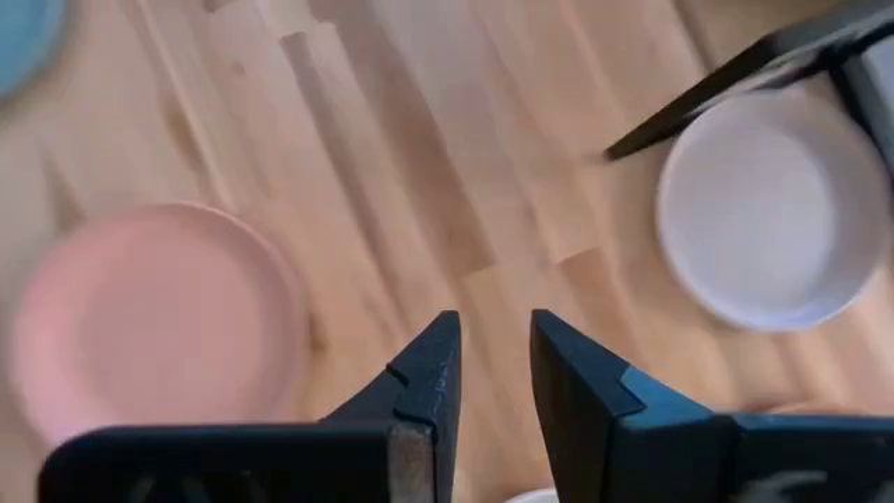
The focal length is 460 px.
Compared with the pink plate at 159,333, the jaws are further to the right in the image.
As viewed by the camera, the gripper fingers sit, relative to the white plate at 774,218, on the left.
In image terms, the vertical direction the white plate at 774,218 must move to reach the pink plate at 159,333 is down.
